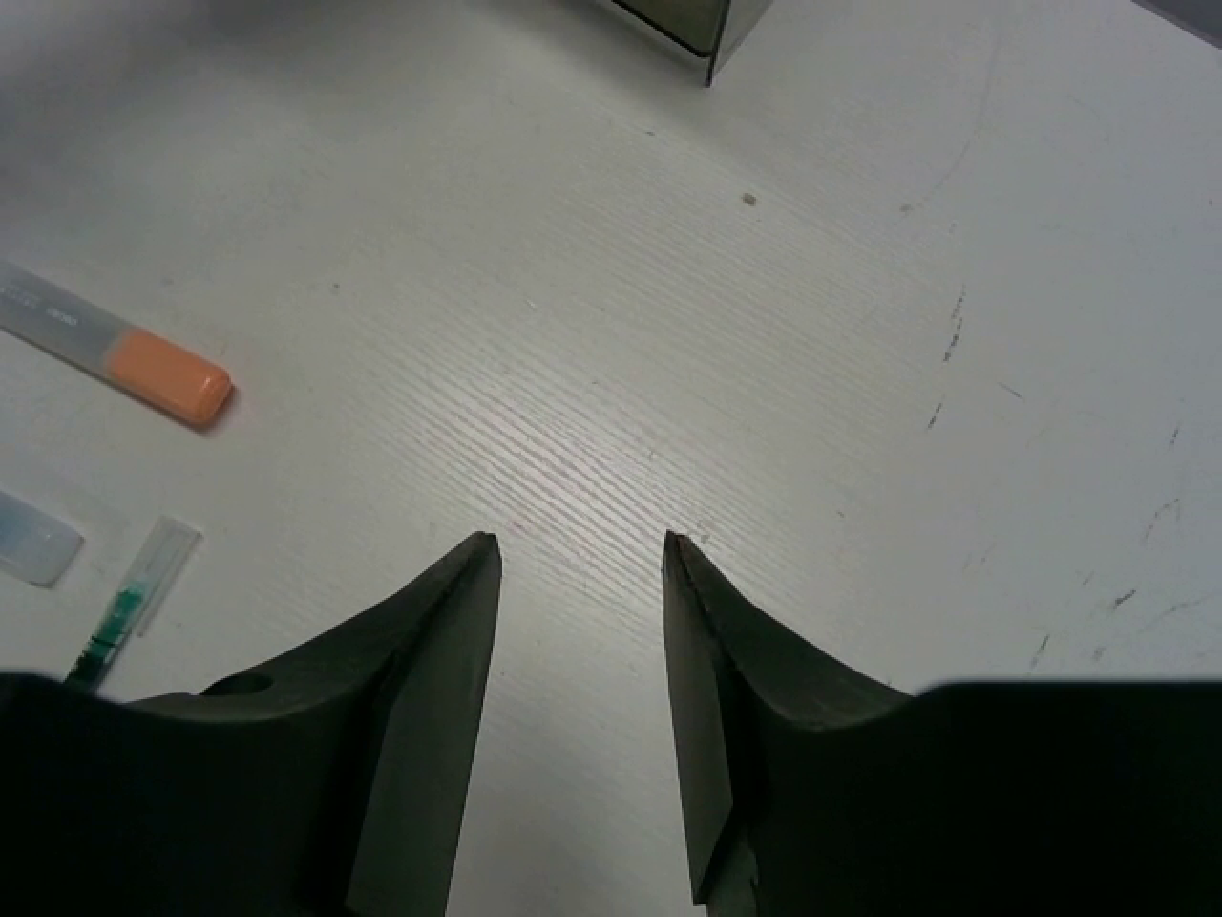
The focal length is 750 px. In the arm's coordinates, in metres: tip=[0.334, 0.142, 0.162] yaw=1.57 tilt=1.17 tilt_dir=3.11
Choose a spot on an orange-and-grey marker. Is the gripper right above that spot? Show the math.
Orange-and-grey marker: at (48, 316)
Going straight down, the gripper lands at: (571, 618)
Offset right in the picture ≈ -0.207 m
Offset up in the picture ≈ 0.113 m
Picture right, in the arm's axes = (cos(yaw), sin(yaw)) = (cos(1.57), sin(1.57)) = (0.001, 1.000)
Picture up, in the arm's axes = (-sin(yaw), cos(yaw)) = (-1.000, 0.001)
Move = offset right × picture right + offset up × picture up = -0.207 × (0.001, 1.000) + 0.113 × (-1.000, 0.001) = (-0.113, -0.207) m
Goal = tip + move = (0.334, 0.142) + (-0.113, -0.207) = (0.221, -0.065) m
Length of the move = √((-0.113)² + (-0.207)²) = 0.236 m
Lined up (within 0.02 m)? 0.236 ≥ 0.02, so no
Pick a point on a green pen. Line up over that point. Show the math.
Green pen: at (163, 554)
Going straight down, the gripper lands at: (571, 618)
Offset right in the picture ≈ -0.158 m
Offset up in the picture ≈ 0.022 m
Picture right, in the arm's axes = (cos(yaw), sin(yaw)) = (cos(1.57), sin(1.57)) = (0.001, 1.000)
Picture up, in the arm's axes = (-sin(yaw), cos(yaw)) = (-1.000, 0.001)
Move = offset right × picture right + offset up × picture up = -0.158 × (0.001, 1.000) + 0.022 × (-1.000, 0.001) = (-0.022, -0.158) m
Goal = tip + move = (0.334, 0.142) + (-0.022, -0.158) = (0.312, -0.016) m
Length of the move = √((-0.022)² + (-0.158)²) = 0.160 m
Lined up already (within 0.02 m)? 0.160 ≥ 0.02, so no
